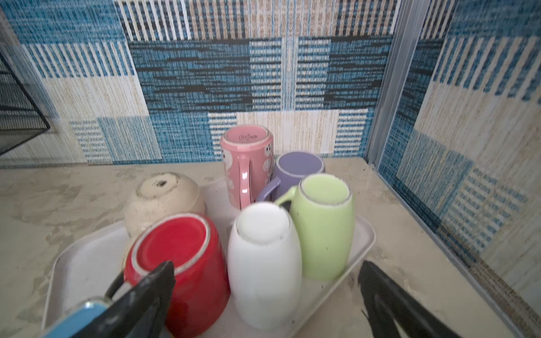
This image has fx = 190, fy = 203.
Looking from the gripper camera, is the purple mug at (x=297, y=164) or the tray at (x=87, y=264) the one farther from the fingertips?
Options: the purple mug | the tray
the tray
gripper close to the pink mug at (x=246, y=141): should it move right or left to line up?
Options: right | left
left
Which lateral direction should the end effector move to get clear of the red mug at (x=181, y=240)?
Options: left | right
right
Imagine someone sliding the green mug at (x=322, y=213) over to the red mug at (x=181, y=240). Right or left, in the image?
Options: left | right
left
